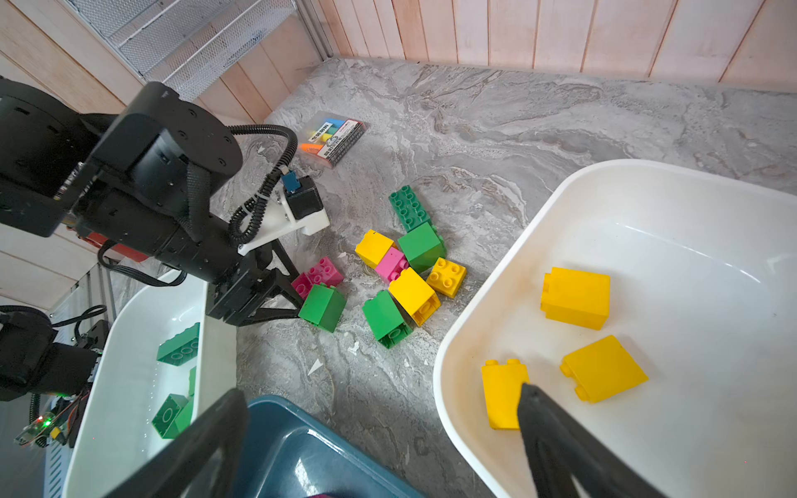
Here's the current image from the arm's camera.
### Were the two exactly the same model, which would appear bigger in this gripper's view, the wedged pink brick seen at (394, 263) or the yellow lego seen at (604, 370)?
the yellow lego

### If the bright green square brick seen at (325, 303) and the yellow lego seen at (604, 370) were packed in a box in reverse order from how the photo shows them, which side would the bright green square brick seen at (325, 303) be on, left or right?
right

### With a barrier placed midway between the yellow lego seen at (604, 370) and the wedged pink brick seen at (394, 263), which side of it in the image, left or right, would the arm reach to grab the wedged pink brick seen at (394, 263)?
left

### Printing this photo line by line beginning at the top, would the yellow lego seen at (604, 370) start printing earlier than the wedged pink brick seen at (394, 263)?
no

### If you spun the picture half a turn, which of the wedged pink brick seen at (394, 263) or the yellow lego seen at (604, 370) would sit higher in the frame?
the yellow lego

